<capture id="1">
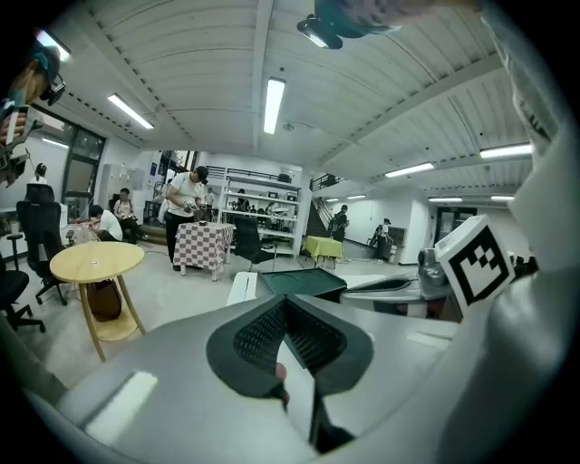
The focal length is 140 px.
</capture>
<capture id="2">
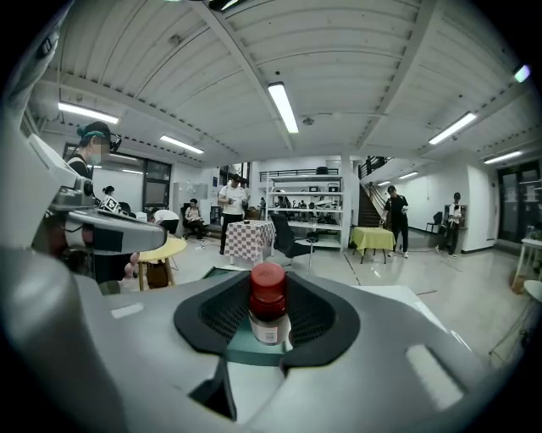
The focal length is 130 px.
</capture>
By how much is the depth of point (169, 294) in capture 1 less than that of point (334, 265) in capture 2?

3.1 ft

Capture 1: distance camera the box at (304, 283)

1.2 ft

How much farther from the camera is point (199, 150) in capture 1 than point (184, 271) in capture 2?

4.8 ft

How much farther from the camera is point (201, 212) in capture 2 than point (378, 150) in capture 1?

7.3 ft

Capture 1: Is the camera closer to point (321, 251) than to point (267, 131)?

no

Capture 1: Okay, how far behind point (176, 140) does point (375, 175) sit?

3.6 ft

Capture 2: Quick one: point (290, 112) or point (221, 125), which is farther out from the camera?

point (221, 125)

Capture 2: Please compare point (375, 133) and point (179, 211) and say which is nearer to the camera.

point (375, 133)

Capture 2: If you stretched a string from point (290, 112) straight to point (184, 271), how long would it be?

10.0 ft

